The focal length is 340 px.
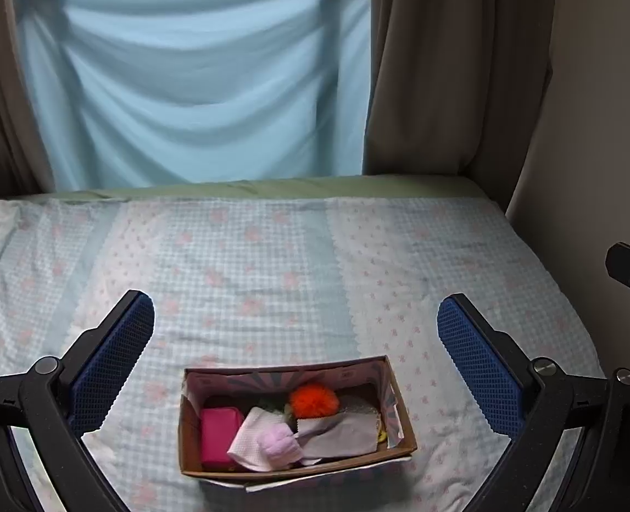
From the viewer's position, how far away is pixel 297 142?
3.759ft

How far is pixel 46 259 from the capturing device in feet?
2.306

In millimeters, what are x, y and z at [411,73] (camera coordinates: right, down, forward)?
(276, -491, 809)

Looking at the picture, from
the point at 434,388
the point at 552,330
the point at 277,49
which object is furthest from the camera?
the point at 277,49

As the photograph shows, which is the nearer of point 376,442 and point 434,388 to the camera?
point 376,442

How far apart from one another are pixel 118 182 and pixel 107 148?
6.12 inches

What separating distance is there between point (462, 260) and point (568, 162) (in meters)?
0.472

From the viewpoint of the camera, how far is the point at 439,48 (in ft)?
2.427

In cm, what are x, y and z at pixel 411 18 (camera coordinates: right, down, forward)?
(26.1, -59.2, 68.4)

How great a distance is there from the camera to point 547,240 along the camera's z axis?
35.78 inches

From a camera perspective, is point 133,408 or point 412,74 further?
point 412,74

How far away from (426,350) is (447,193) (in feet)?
1.783

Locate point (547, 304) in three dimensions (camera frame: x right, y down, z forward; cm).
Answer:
(55.3, 13.9, 66.5)

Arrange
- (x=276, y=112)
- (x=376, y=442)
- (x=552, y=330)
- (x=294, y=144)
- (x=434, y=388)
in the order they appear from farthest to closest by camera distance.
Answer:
(x=294, y=144), (x=276, y=112), (x=552, y=330), (x=434, y=388), (x=376, y=442)

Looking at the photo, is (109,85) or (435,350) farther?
(109,85)

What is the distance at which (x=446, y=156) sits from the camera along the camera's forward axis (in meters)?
0.985

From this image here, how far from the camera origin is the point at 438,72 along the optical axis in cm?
79.1

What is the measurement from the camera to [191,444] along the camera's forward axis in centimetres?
41.3

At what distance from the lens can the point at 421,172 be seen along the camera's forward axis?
1.044 m

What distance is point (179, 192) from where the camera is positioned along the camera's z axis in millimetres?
917

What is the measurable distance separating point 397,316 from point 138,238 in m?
0.651

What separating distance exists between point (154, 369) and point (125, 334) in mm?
551

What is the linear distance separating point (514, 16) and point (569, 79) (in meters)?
0.246
